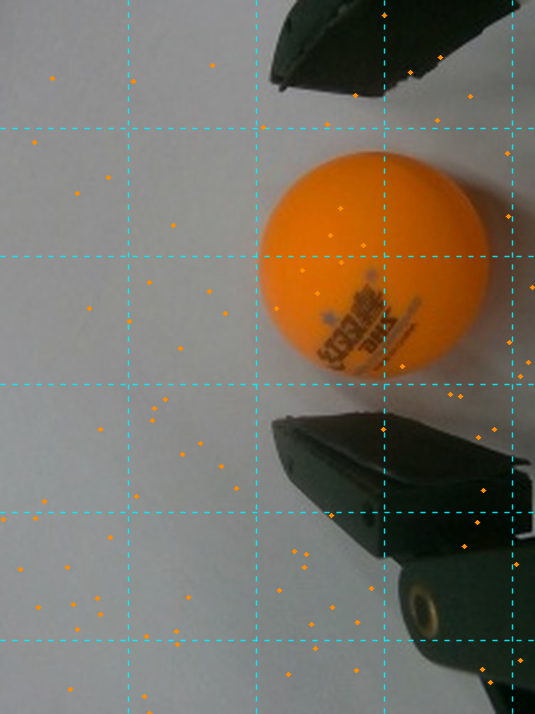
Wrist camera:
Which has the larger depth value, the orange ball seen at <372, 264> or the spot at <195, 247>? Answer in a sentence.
It would be the spot at <195, 247>.
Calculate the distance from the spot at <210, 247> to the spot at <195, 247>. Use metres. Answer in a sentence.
I'd say 0.005 metres.
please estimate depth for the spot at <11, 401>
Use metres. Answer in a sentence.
I'd estimate 0.192 metres.
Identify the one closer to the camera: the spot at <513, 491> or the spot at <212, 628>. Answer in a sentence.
That's the spot at <513, 491>.
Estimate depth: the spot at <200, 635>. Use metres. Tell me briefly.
Estimated at 0.138 metres.
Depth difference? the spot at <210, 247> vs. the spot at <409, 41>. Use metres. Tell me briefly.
Roughly 0.070 metres.
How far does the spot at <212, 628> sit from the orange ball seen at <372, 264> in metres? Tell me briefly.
0.102 metres
